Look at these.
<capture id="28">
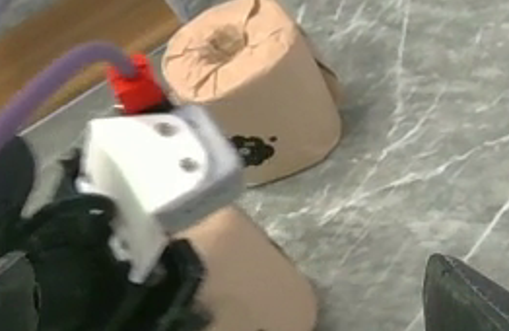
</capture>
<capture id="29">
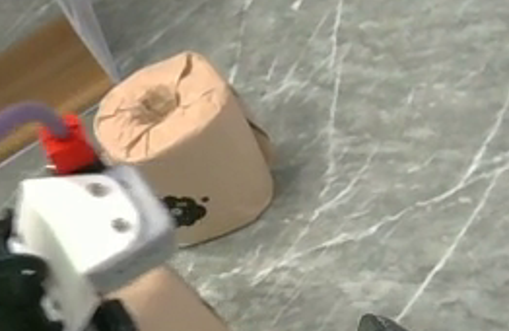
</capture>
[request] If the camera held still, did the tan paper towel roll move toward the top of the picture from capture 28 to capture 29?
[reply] no
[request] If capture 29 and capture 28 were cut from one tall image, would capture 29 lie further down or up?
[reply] up
